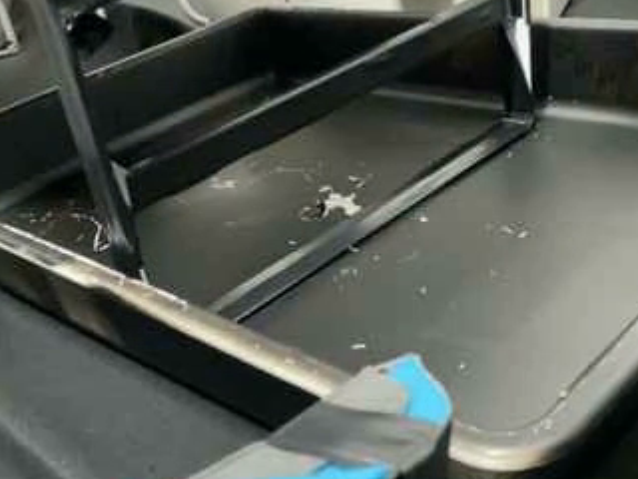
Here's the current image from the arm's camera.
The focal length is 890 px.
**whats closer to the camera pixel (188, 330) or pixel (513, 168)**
pixel (188, 330)

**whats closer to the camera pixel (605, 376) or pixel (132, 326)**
pixel (605, 376)

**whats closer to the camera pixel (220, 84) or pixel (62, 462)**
pixel (62, 462)

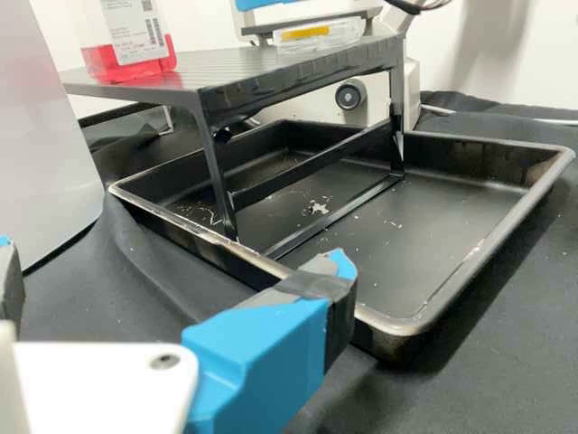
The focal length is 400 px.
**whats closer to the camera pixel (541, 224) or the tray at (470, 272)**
the tray at (470, 272)

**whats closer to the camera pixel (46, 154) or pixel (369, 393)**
pixel (369, 393)

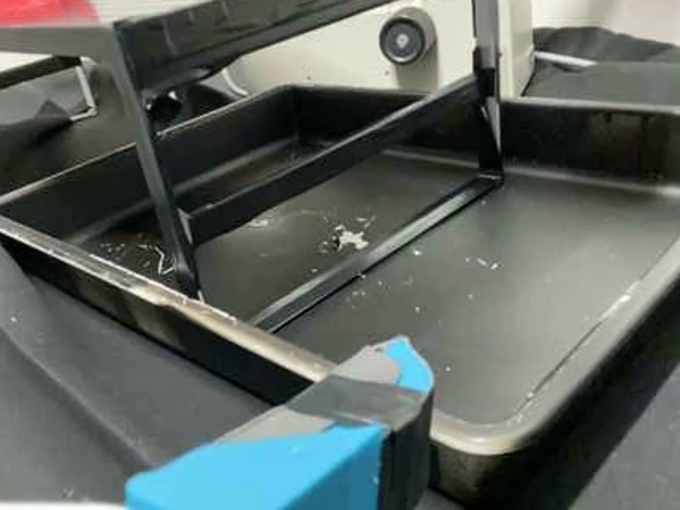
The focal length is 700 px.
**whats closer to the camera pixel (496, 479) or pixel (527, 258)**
pixel (496, 479)

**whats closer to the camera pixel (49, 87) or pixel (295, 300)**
pixel (295, 300)

